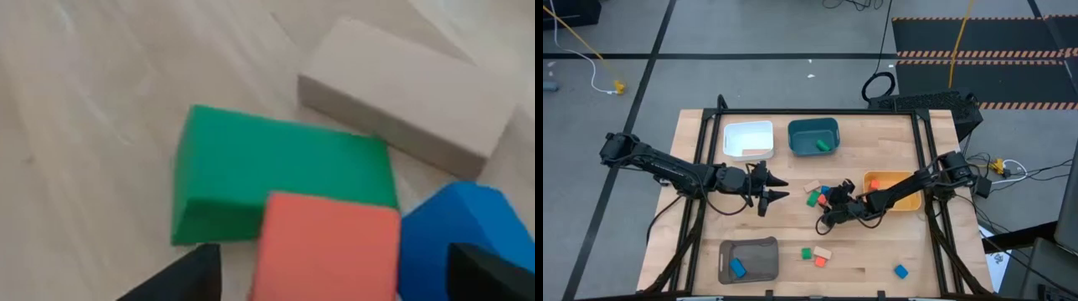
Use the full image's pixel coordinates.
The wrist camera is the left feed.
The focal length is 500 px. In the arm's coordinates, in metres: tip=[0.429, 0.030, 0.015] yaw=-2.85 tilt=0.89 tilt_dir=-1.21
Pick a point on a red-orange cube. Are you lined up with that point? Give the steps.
Red-orange cube: pixel (321, 275)
Going straight down, the gripper lands at: (332, 261)
Offset right in the image ≈ -0.002 m
Offset up in the image ≈ -0.005 m
Image right, in the arm's axes = (cos(yaw), sin(yaw)) = (cos(-2.85), sin(-2.85)) = (-0.958, -0.287)
Image up, in the arm's axes = (-sin(yaw), cos(yaw)) = (0.287, -0.958)
Move = offset right * image right + offset up * image up = -0.002 * (-0.958, -0.287) + (-0.005) * (0.287, -0.958) = (0.000, 0.005) m
Target = tip + move = (0.429, 0.030) + (0.000, 0.005) = (0.429, 0.035) m
Length of the move = sqrt(0.000^2 + 0.005^2) = 0.005 m
Lined up (within 0.02 m)? 0.005 < 0.02, so yes
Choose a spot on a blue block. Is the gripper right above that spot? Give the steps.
Blue block: pixel (432, 244)
Going straight down, the gripper lands at: (332, 261)
Offset right in the image ≈ 0.024 m
Offset up in the image ≈ 0.008 m
Image right, in the arm's axes = (cos(yaw), sin(yaw)) = (cos(-2.85), sin(-2.85)) = (-0.958, -0.287)
Image up, in the arm's axes = (-sin(yaw), cos(yaw)) = (0.287, -0.958)
Move = offset right * image right + offset up * image up = 0.024 * (-0.958, -0.287) + 0.008 * (0.287, -0.958) = (-0.021, -0.015) m
Target = tip + move = (0.429, 0.030) + (-0.021, -0.015) = (0.408, 0.015) m
Length of the move = sqrt((-0.021)^2 + (-0.015)^2) = 0.026 m
Lined up (within 0.02 m)? 0.026 >= 0.02, so no
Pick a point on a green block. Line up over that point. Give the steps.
Green block: pixel (282, 175)
Going straight down, the gripper lands at: (332, 261)
Offset right in the image ≈ -0.013 m
Offset up in the image ≈ 0.028 m
Image right, in the arm's axes = (cos(yaw), sin(yaw)) = (cos(-2.85), sin(-2.85)) = (-0.958, -0.287)
Image up, in the arm's axes = (-sin(yaw), cos(yaw)) = (0.287, -0.958)
Move = offset right * image right + offset up * image up = -0.013 * (-0.958, -0.287) + 0.028 * (0.287, -0.958) = (0.020, -0.023) m
Target = tip + move = (0.429, 0.030) + (0.020, -0.023) = (0.449, 0.007) m
Length of the move = sqrt(0.020^2 + (-0.023)^2) = 0.030 m
Lined up already (within 0.02 m)? 0.030 >= 0.02, so no
